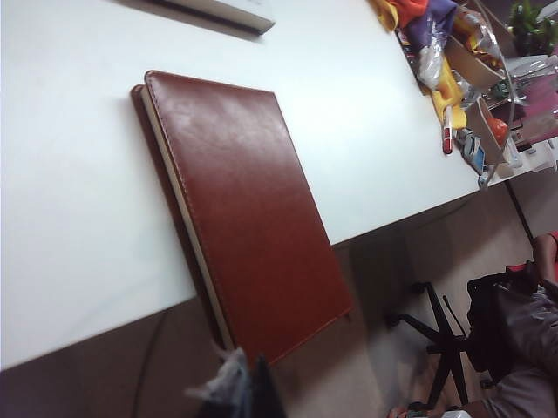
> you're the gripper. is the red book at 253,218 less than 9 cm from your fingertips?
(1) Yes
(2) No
(2) No
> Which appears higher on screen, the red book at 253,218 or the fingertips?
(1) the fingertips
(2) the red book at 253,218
(2) the red book at 253,218
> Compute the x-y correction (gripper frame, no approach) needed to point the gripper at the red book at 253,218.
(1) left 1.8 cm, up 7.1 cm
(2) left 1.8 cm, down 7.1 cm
(2) left 1.8 cm, down 7.1 cm
